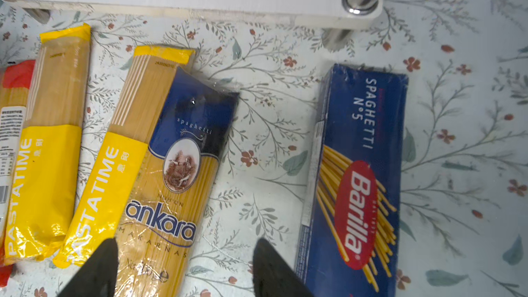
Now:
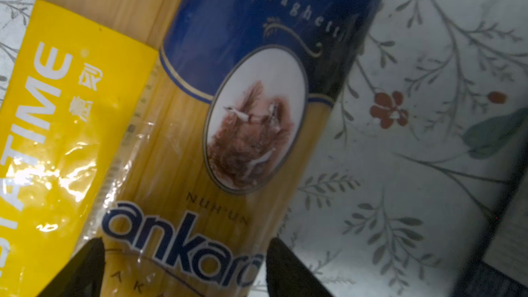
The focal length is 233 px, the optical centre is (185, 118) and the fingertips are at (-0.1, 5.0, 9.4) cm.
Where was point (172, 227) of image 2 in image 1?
[153, 209]
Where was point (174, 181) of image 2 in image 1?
[153, 190]
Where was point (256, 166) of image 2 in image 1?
[183, 181]
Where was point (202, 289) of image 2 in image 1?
[166, 237]
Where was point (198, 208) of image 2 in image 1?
[162, 200]
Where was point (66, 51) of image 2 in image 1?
[116, 148]
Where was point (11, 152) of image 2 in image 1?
[95, 187]
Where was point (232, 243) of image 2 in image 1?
[177, 215]
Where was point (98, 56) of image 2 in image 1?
[127, 148]
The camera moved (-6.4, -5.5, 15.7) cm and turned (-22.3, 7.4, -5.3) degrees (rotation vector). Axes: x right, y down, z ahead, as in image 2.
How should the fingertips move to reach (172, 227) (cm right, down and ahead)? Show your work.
In image 1: (153, 209)
Lens distortion: small
Without the rotation = (153, 209) rotated by (22.3, -7.4, 5.3) degrees = (121, 111)
Disparity in y = 111 - 227 = -116 px
Pixels from centre = 111 - 118 = -7 px
Depth = (focal length · move down - pixels from centre · move ahead) / disparity = (233 · (-5.5) - (-7) · 15.7) / (-116) = (-1281.5 - (-109.9)) / (-116) = -1171.6 / (-116) = 10.1 cm
Right of the camera ≈ -0.5 cm
Down from the camera ≈ 4.4 cm
Offset = (right, down, depth) - fingertips = (-0.5, 4.4, 10.1) - (-0.1, 5.0, 9.4) = (-0.4, -0.6, 0.7) cm
Between the fingers? maybe
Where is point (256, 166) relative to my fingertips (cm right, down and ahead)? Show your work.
In image 1: (183, 181)
Lens distortion: small
Without the rotation = (183, 181) rotated by (22.3, -7.4, 5.3) degrees = (151, 87)
Disparity in x = 151 - 256 = -105 px
Pixels from centre = 151 - 185 = -34 px
Depth = (focal length · move right - pixels from centre · move ahead) / disparity = (233 · (-6.4) - (-34) · 15.7) / (-105) = (-1491.2 - (-533.8)) / (-105) = -957.4 / (-105) = 9.1 cm
Right of the camera = (x - centre x) · depth / focal length = (256 - 185) · 9.1 / 233 = 2.8 cm
Down from the camera = (y - centre y) · depth / focal length = (166 - 118) · 9.1 / 233 = 1.9 cm
Offset = (right, down, depth) - fingertips = (2.8, 1.9, 9.1) - (-0.1, 5.0, 9.4) = (2.9, -3.1, -0.3) cm
Between the fingers? no
